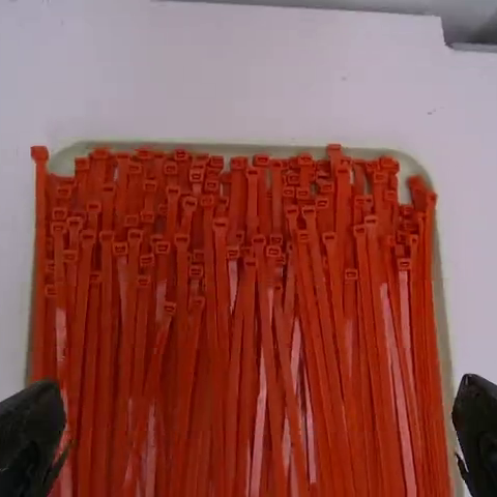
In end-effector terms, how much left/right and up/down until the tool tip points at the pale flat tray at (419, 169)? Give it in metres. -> 0.113 metres right, 0.000 metres up
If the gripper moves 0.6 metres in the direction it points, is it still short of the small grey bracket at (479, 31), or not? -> no
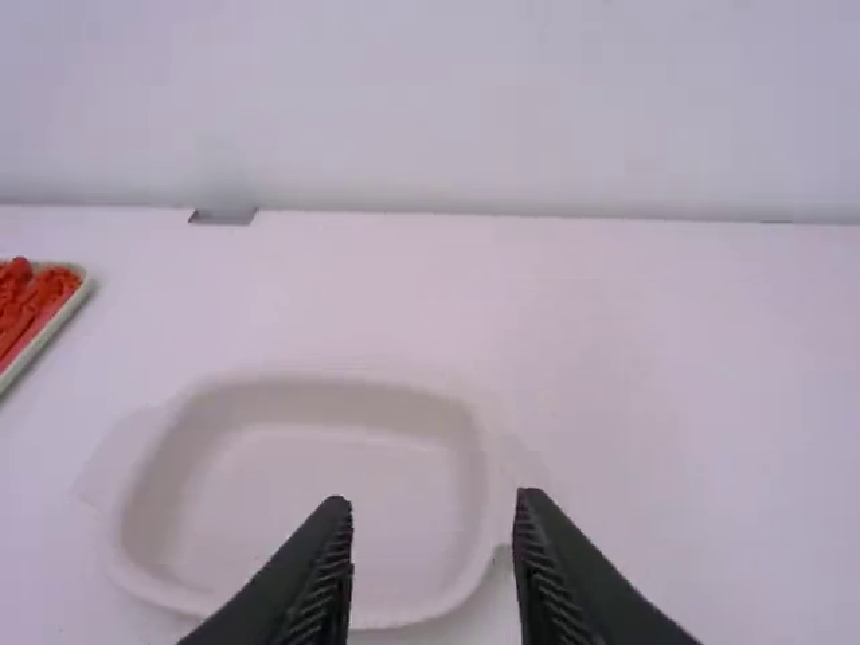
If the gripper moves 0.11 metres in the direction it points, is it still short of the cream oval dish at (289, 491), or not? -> yes
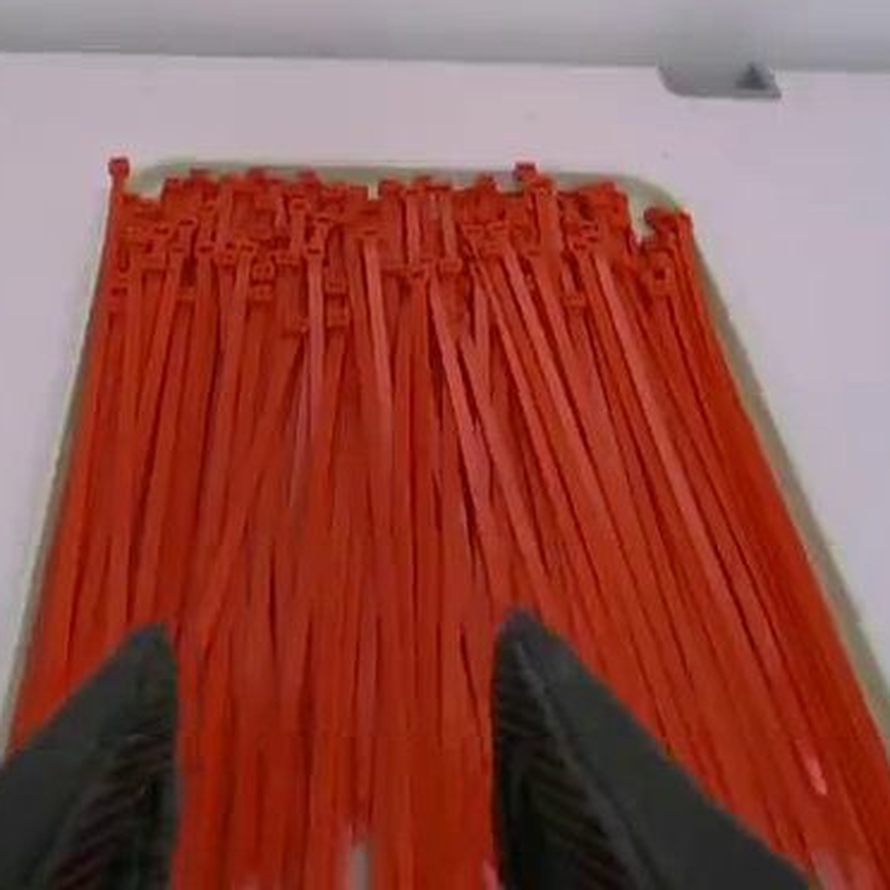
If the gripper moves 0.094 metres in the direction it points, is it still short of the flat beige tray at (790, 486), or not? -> yes
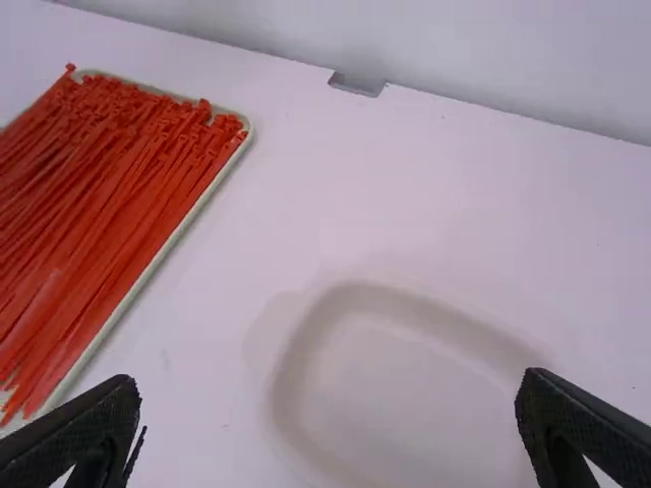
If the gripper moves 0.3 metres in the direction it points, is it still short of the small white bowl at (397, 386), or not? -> no
